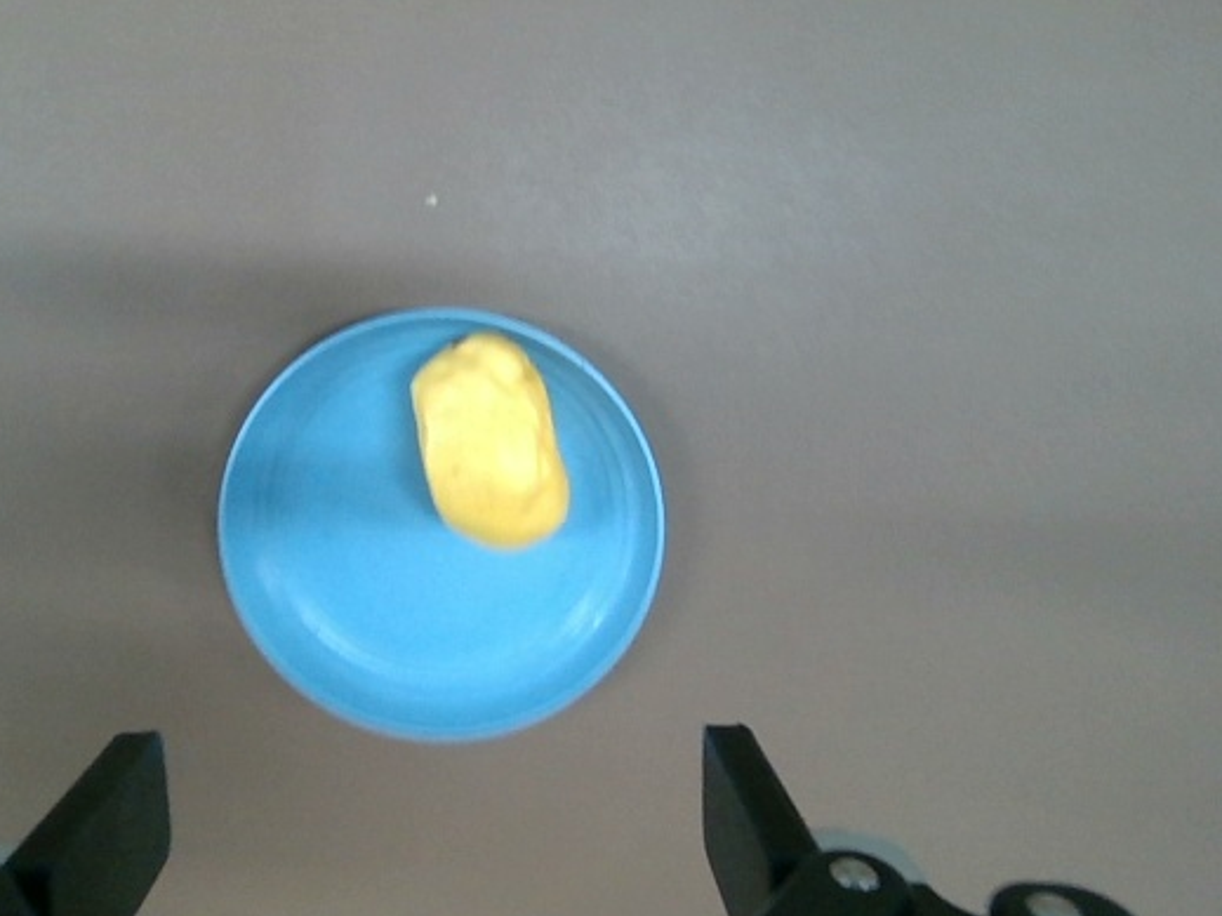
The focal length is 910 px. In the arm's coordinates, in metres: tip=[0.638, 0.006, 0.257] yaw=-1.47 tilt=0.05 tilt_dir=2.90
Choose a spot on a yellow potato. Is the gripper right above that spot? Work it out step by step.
Yellow potato: pixel (497, 479)
Spot straight below the gripper: (472, 476)
Gap right in the picture ≈ 0.010 m
Gap up in the picture ≈ -0.001 m
Picture right, in the arm's axes = (cos(yaw), sin(yaw)) = (cos(-1.47), sin(-1.47)) = (0.101, -0.995)
Picture up, in the arm's axes = (-sin(yaw), cos(yaw)) = (0.995, 0.101)
Move = gap right * picture right + gap up * picture up = 0.010 * (0.101, -0.995) + (-0.001) * (0.995, 0.101) = (0.000, -0.010) m
Goal = tip + move = (0.638, 0.006) + (0.000, -0.010) = (0.638, -0.004) m
Distance to move = sqrt(0.000^2 + (-0.010)^2) = 0.010 m
Lined up (within 0.02 m)? 0.010 < 0.02, so yes
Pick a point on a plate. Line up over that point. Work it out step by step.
Plate: pixel (420, 632)
Spot straight below the gripper: (472, 476)
Gap right in the picture ≈ -0.027 m
Gap up in the picture ≈ -0.084 m
Picture right, in the arm's axes = (cos(yaw), sin(yaw)) = (cos(-1.47), sin(-1.47)) = (0.101, -0.995)
Picture up, in the arm's axes = (-sin(yaw), cos(yaw)) = (0.995, 0.101)
Move = gap right * picture right + gap up * picture up = -0.027 * (0.101, -0.995) + (-0.084) * (0.995, 0.101) = (-0.086, 0.018) m
Goal = tip + move = (0.638, 0.006) + (-0.086, 0.018) = (0.552, 0.024) m
Distance to move = sqrt((-0.086)^2 + 0.018^2) = 0.088 m
Lined up before moving (within 0.02 m)? 0.088 >= 0.02, so no
